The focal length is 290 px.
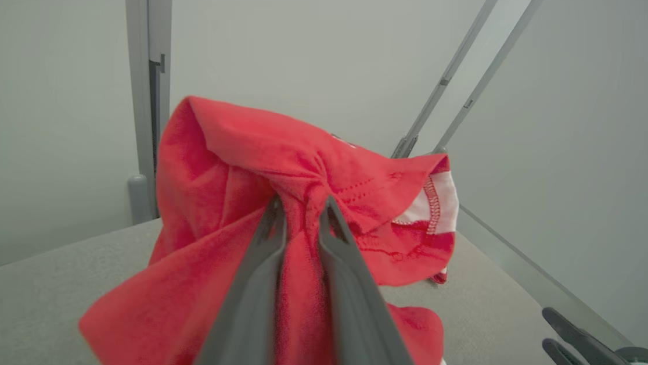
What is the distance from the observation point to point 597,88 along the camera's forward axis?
0.73 m

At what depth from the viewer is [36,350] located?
0.23m

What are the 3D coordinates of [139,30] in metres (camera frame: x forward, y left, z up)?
(0.355, 0.245, 0.203)

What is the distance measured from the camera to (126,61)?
0.37 metres

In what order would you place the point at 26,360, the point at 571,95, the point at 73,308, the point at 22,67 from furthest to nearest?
the point at 571,95 > the point at 22,67 > the point at 73,308 > the point at 26,360

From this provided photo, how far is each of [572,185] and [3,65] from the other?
1.19 m

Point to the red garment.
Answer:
[227,174]

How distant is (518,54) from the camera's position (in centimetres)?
84.3

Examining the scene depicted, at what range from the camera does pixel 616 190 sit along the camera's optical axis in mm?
734

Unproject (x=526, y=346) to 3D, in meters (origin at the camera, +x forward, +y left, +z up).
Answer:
(0.428, -0.308, -0.249)

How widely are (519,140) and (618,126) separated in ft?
0.73

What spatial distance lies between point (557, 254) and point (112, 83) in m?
1.15

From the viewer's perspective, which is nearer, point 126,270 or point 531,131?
point 126,270

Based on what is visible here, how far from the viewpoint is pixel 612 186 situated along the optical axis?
738 millimetres

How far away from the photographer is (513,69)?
858mm

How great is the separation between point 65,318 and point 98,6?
352mm

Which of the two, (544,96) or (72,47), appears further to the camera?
(544,96)

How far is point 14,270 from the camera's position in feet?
0.93
